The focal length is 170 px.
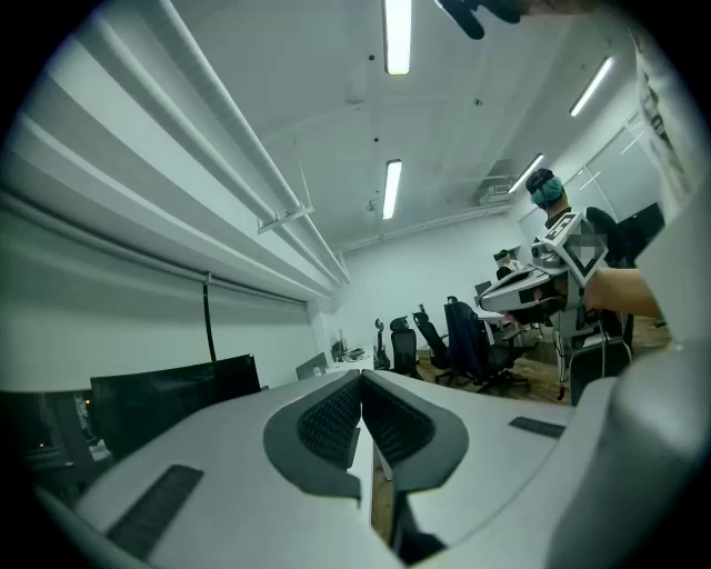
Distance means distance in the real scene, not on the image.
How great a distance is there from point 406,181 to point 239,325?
3.409 metres

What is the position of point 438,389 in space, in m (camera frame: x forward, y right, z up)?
(0.071, 0.040, -0.051)

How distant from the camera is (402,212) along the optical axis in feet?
12.415

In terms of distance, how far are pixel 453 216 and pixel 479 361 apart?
133.73 inches

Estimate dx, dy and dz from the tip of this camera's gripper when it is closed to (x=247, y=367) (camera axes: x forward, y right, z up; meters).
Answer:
(0.499, -0.491, -0.299)

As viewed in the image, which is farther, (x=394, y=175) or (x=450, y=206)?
(x=450, y=206)

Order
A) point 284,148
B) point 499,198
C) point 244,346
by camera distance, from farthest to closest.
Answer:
1. point 499,198
2. point 284,148
3. point 244,346

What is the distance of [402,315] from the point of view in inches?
136.02

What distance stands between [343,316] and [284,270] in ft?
6.609

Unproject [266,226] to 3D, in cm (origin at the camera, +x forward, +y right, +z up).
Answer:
(105.9, -65.1, 42.5)

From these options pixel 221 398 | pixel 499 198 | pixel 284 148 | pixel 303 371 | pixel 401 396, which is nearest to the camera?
pixel 401 396

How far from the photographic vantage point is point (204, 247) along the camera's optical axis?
0.775 metres

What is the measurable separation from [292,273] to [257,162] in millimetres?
1434

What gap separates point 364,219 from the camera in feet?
11.984

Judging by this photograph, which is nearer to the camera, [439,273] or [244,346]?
[244,346]

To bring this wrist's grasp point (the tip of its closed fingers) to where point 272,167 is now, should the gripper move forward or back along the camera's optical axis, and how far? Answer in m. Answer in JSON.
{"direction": "forward", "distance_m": 0.582}

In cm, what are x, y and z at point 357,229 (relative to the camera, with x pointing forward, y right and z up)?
(385.5, -3.1, 135.0)

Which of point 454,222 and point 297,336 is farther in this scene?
point 454,222

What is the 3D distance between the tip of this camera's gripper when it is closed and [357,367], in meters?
1.965

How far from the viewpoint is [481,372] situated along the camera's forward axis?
4.346 ft

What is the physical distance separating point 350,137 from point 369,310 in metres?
3.068

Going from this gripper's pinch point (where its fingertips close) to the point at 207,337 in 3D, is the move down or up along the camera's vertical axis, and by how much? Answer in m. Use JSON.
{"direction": "down", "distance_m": 0.270}

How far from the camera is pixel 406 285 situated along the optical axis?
3.590 metres

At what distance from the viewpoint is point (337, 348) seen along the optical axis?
2791 millimetres

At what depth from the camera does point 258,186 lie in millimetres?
1712

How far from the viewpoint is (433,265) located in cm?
363.5

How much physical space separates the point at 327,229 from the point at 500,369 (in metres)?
3.779
